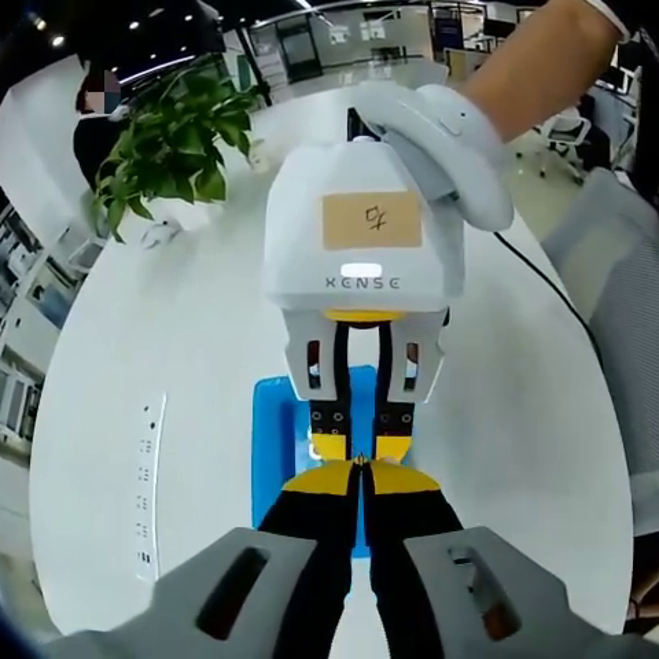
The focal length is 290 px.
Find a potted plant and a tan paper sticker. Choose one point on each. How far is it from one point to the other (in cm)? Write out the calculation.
Potted plant: at (165, 157), depth: about 35.3 cm
Tan paper sticker: at (360, 220), depth: about 7.2 cm
Difference in the image plane: about 43.3 cm
Depth difference = 35.3 - 7.2 = 28.1 cm
Distance = sqrt(difference in the image plane^2 + depth difference^2) = sqrt(43.3^2 + 28.1^2) = 51.6 cm
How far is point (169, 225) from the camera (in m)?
0.547
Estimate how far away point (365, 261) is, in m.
0.073
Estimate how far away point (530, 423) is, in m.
0.248
